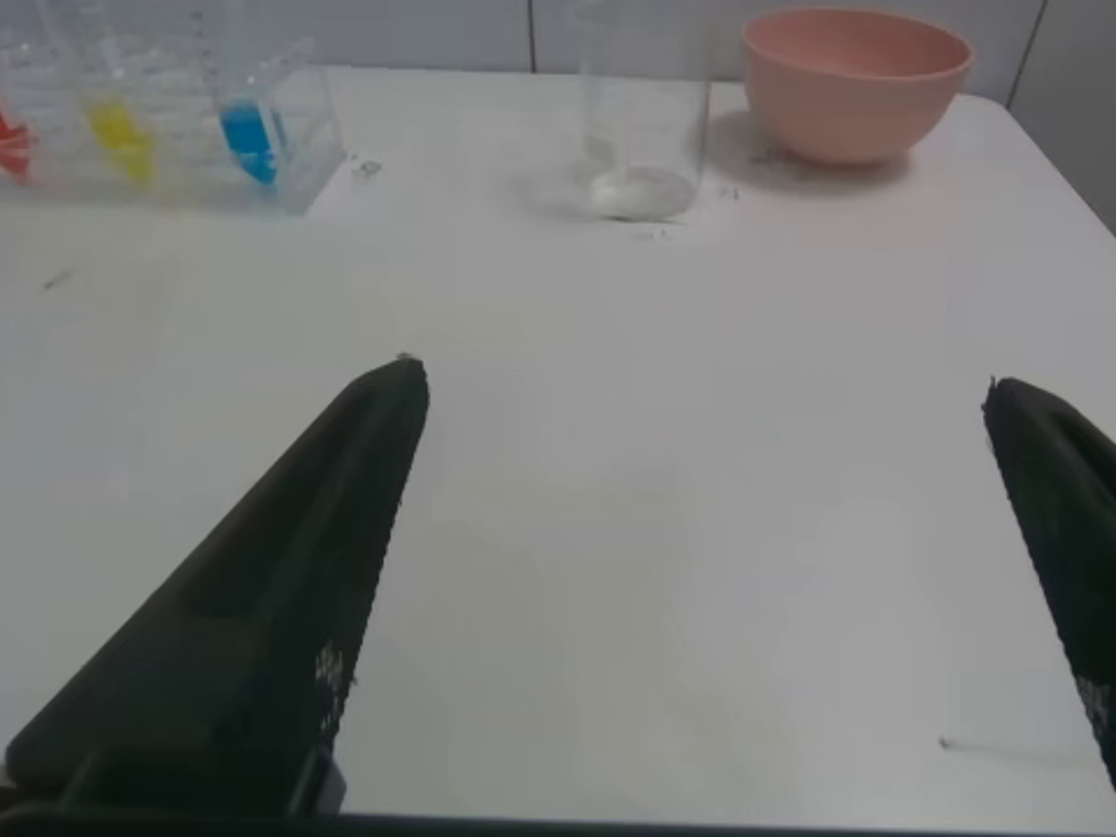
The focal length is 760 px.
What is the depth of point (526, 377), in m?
0.339
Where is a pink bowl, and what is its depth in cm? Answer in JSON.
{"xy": [877, 82], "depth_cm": 42.7}
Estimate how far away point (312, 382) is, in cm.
33.2
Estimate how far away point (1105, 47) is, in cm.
59.6
